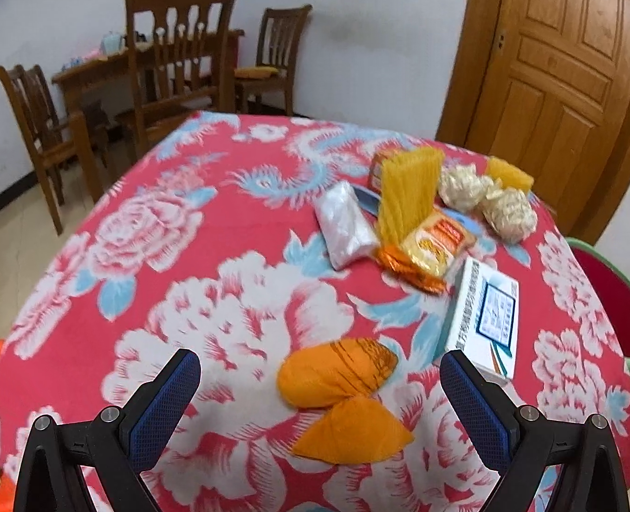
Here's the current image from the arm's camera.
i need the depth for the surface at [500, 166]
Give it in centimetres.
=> Approximately 23.9 cm
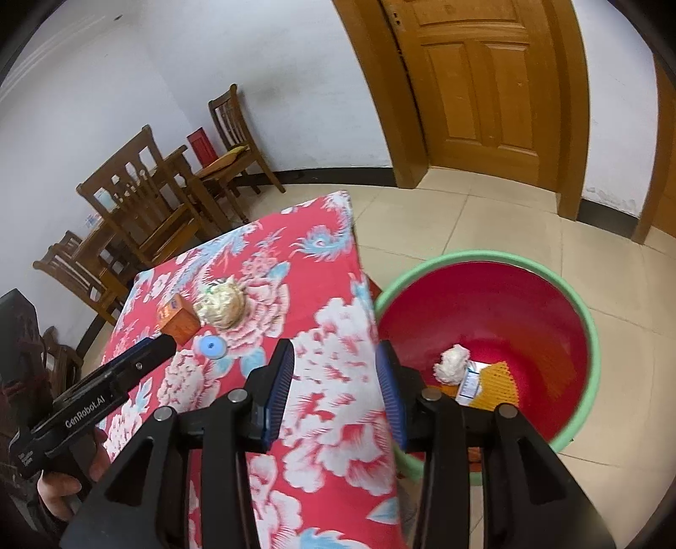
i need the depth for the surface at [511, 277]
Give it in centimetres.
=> Approximately 25.5 cm
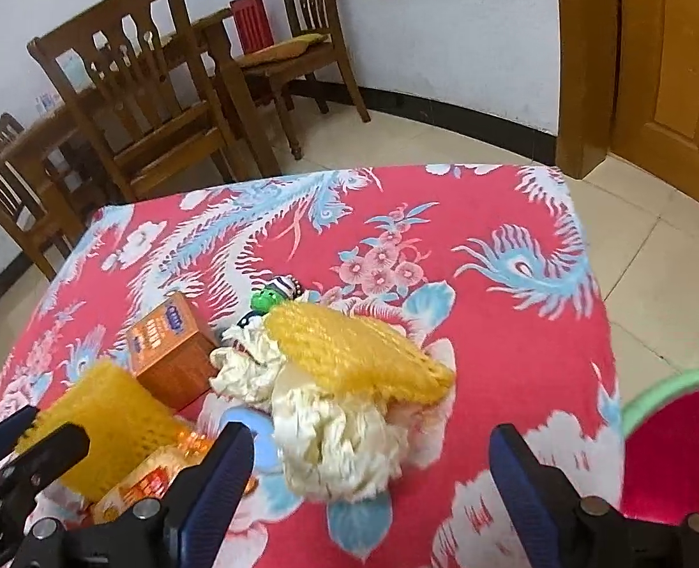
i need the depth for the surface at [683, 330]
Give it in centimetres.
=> Approximately 68.5 cm
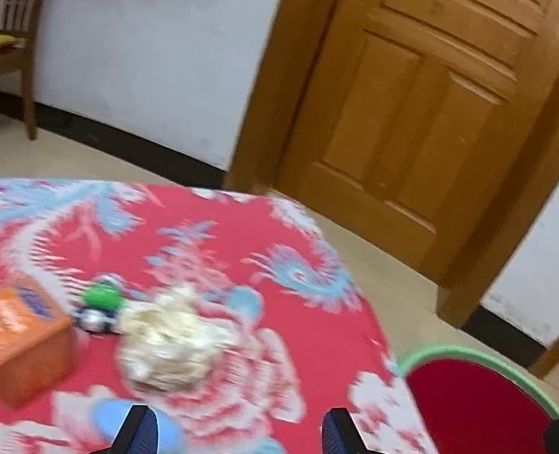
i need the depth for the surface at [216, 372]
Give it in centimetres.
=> Approximately 23.2 cm
